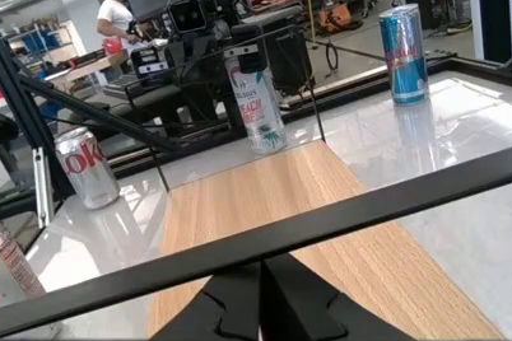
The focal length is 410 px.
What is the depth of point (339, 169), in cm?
40.3
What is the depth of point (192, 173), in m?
0.696
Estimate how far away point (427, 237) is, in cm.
34.7
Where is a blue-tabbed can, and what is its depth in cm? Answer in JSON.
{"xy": [399, 19], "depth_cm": 58.3}
